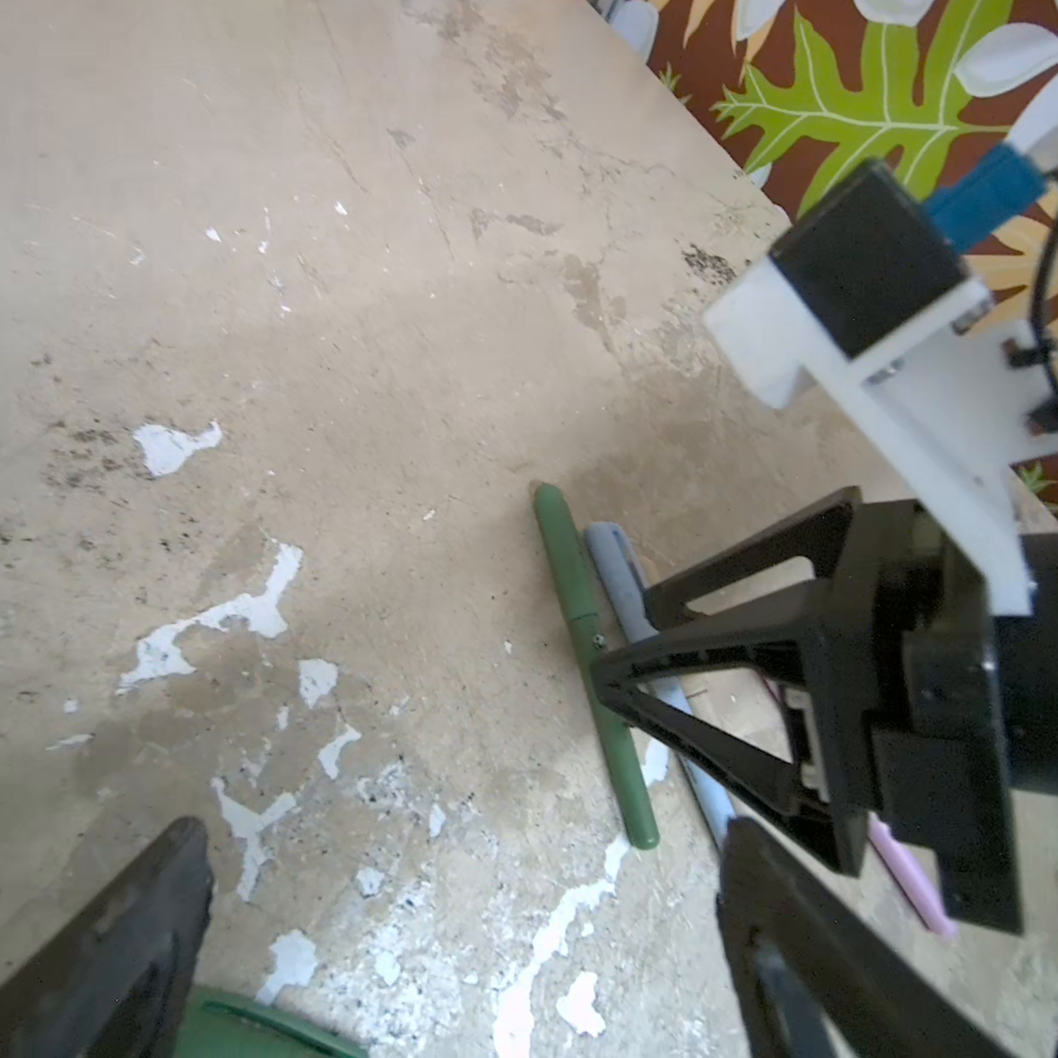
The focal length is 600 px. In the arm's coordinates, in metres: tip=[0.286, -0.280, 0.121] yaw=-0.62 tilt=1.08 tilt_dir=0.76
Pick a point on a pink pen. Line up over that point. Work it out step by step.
Pink pen: at (908, 872)
Where the gripper would land: (335, 901)
Gap right in the image ≈ 0.239 m
Gap up in the image ≈ 0.012 m
Image right, in the arm's axes = (cos(yaw), sin(yaw)) = (cos(-0.62), sin(-0.62)) = (0.814, -0.581)
Image up, in the arm's axes = (-sin(yaw), cos(yaw)) = (0.581, 0.814)
Move = gap right × image right + gap up × image up = 0.239 × (0.814, -0.581) + 0.012 × (0.581, 0.814) = (0.202, -0.129) m
Goal = tip + move = (0.286, -0.280) + (0.202, -0.129) = (0.488, -0.409) m
Length of the move = √(0.202² + (-0.129)²) = 0.240 m
Lined up before moving (within 0.02 m)? 0.240 ≥ 0.02, so no
